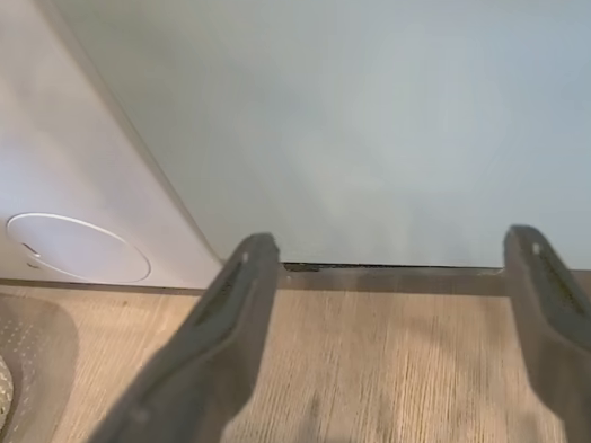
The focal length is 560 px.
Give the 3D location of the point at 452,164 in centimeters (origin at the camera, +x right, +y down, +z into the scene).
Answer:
(9.0, -3.2, 30.5)

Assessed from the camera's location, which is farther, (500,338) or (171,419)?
(500,338)

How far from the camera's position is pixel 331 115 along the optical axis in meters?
0.292

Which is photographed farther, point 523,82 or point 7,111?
point 7,111

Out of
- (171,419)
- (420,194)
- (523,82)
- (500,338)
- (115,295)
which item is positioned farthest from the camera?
(115,295)

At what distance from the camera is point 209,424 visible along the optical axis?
8.2cm

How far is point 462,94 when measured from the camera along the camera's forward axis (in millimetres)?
260

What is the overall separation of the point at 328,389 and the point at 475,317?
0.135 metres

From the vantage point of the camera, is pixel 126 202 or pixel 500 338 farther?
pixel 500 338

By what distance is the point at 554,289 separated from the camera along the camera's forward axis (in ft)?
0.283

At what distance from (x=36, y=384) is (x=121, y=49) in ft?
1.198

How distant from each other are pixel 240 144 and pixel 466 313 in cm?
25.5

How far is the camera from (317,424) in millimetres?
445

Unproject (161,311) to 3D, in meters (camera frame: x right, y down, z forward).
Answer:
(-0.119, 0.083, 0.547)

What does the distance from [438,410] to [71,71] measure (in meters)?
0.341

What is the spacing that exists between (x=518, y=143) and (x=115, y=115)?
22.6cm

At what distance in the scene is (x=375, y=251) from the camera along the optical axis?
1.315 feet

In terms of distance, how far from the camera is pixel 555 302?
8.4 centimetres

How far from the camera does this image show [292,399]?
1.516ft

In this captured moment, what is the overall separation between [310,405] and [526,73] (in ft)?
1.043

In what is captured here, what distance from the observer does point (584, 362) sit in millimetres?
75

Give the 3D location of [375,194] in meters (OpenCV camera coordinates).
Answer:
(0.051, -0.016, 0.342)

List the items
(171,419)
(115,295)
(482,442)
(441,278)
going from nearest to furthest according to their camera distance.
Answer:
(171,419) < (482,442) < (441,278) < (115,295)
